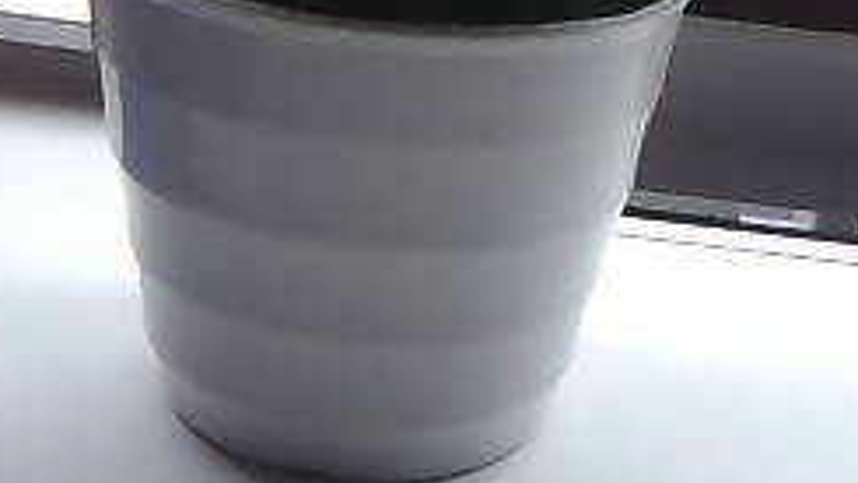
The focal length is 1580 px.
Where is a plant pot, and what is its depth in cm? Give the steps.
Position in the image: (372, 208)
Edges: (116, 152), (616, 221)
Apparent span = √((616 - 116)² + (221 - 152)²) = 505 px
Actual span ≈ 12.6 cm
Depth = focal length × actual span / apparent span = 1580 × 12.6 / 505 = 39.4 cm
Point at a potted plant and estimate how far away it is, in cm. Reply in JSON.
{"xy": [386, 61], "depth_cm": 34.5}
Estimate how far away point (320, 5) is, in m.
0.410
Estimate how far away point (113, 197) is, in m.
0.562
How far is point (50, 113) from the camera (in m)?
0.625
